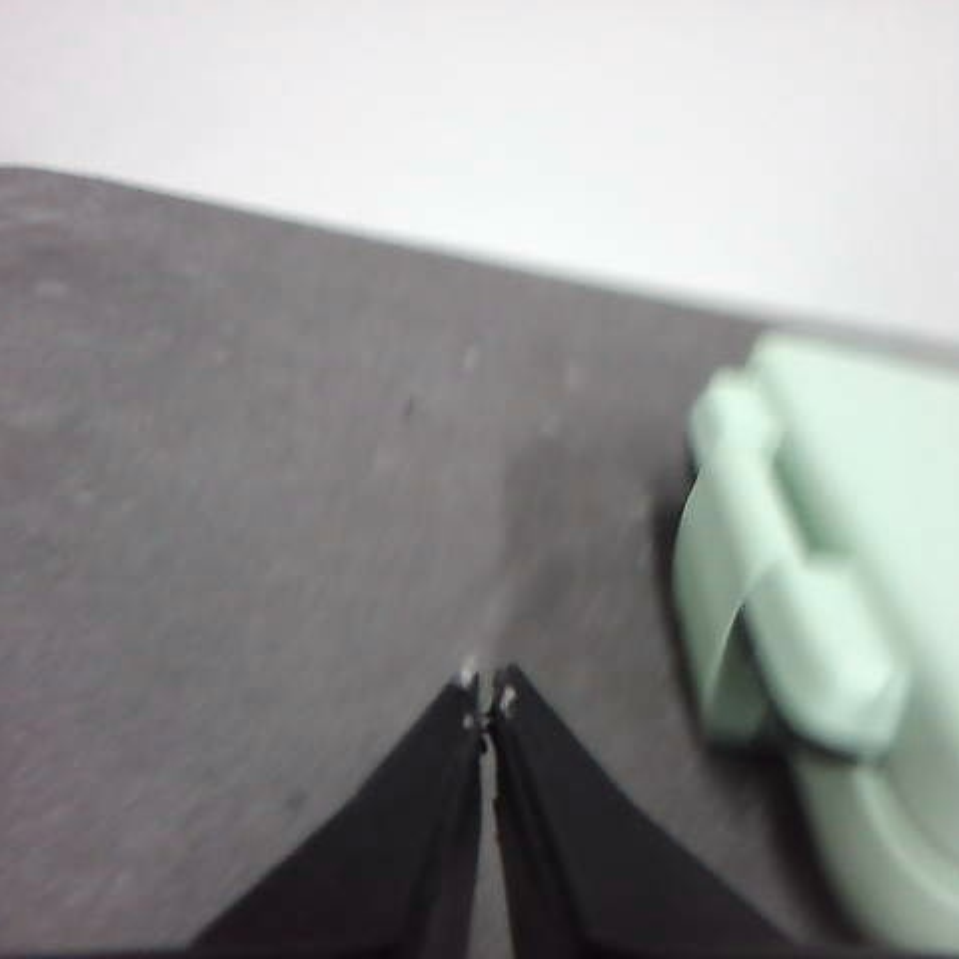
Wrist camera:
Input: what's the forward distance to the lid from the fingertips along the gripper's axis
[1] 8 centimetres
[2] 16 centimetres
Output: 2
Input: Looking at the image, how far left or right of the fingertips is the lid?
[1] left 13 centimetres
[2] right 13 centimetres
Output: 2
